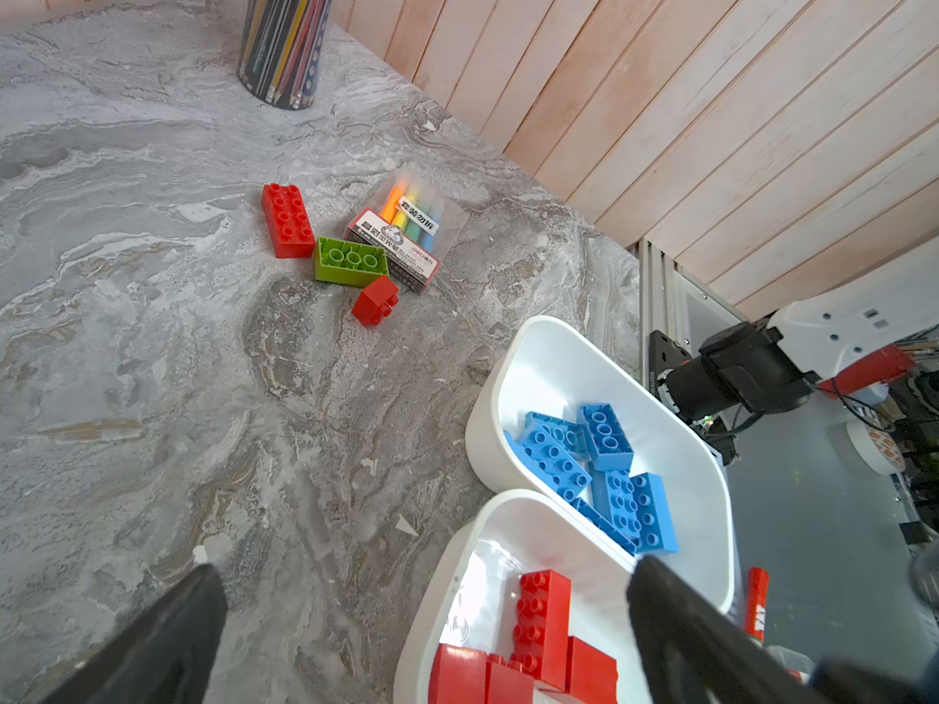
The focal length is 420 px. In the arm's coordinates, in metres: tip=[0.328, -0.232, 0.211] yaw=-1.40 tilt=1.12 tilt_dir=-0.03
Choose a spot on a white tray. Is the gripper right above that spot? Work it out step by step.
White tray: pixel (554, 373)
Where the gripper would land: (287, 632)
Error right in the image ≈ 0.226 m
Error up in the image ≈ 0.210 m
Image right, in the arm's axes = (cos(yaw), sin(yaw)) = (cos(-1.40), sin(-1.40)) = (0.170, -0.985)
Image up, in the arm's axes = (-sin(yaw), cos(yaw)) = (0.985, 0.170)
Move = error right × image right + error up × image up = 0.226 × (0.170, -0.985) + 0.210 × (0.985, 0.170) = (0.245, -0.187) m
Target = tip + move = (0.328, -0.232) + (0.245, -0.187) = (0.573, -0.419) m
Length of the move = √(0.245² + (-0.187)²) = 0.308 m
Lined up (within 0.02 m)? 0.308 ≥ 0.02, so no
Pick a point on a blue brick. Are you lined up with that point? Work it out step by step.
Blue brick: pixel (607, 445)
Where the gripper would land: (287, 632)
Error right in the image ≈ 0.255 m
Error up in the image ≈ 0.135 m
Image right, in the arm's axes = (cos(yaw), sin(yaw)) = (cos(-1.40), sin(-1.40)) = (0.170, -0.985)
Image up, in the arm's axes = (-sin(yaw), cos(yaw)) = (0.985, 0.170)
Move = error right × image right + error up × image up = 0.255 × (0.170, -0.985) + 0.135 × (0.985, 0.170) = (0.176, -0.228) m
Target = tip + move = (0.328, -0.232) + (0.176, -0.228) = (0.504, -0.460) m
Length of the move = √(0.176² + (-0.228)²) = 0.288 m
Lined up (within 0.02 m)? 0.288 ≥ 0.02, so no
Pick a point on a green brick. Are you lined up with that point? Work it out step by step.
Green brick: pixel (352, 264)
Where the gripper would land: (287, 632)
Error right in the image ≈ 0.006 m
Error up in the image ≈ 0.259 m
Image right, in the arm's axes = (cos(yaw), sin(yaw)) = (cos(-1.40), sin(-1.40)) = (0.170, -0.985)
Image up, in the arm's axes = (-sin(yaw), cos(yaw)) = (0.985, 0.170)
Move = error right × image right + error up × image up = 0.006 × (0.170, -0.985) + 0.259 × (0.985, 0.170) = (0.256, 0.038) m
Target = tip + move = (0.328, -0.232) + (0.256, 0.038) = (0.584, -0.194) m
Length of the move = √(0.256² + 0.038²) = 0.259 m
Lined up (within 0.02 m)? 0.259 ≥ 0.02, so no
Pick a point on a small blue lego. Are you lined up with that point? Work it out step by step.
Small blue lego: pixel (550, 463)
Where the gripper would land: (287, 632)
Error right in the image ≈ 0.194 m
Error up in the image ≈ 0.115 m
Image right, in the arm's axes = (cos(yaw), sin(yaw)) = (cos(-1.40), sin(-1.40)) = (0.170, -0.985)
Image up, in the arm's axes = (-sin(yaw), cos(yaw)) = (0.985, 0.170)
Move = error right × image right + error up × image up = 0.194 × (0.170, -0.985) + 0.115 × (0.985, 0.170) = (0.146, -0.172) m
Target = tip + move = (0.328, -0.232) + (0.146, -0.172) = (0.474, -0.404) m
Length of the move = √(0.146² + (-0.172)²) = 0.226 m
Lined up (within 0.02 m)? 0.226 ≥ 0.02, so no
